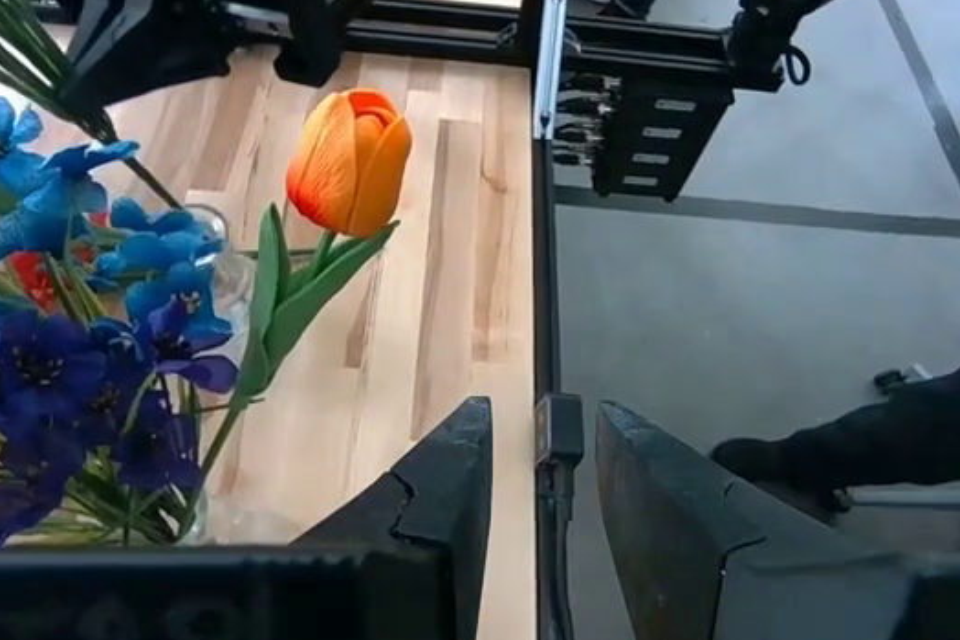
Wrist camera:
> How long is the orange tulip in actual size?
43 mm.
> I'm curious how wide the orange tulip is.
30 mm.
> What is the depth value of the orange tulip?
171 mm.
